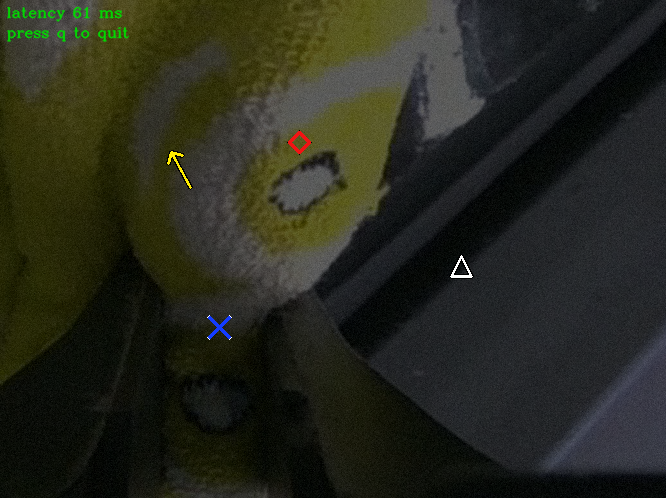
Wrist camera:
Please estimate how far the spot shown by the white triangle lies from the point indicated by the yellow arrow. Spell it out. Fifteen centimetres
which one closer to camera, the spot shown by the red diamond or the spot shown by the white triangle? The spot shown by the red diamond
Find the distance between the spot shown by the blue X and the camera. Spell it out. Twelve centimetres
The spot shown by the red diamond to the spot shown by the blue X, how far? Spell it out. Three centimetres
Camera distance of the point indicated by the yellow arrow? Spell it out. Eleven centimetres
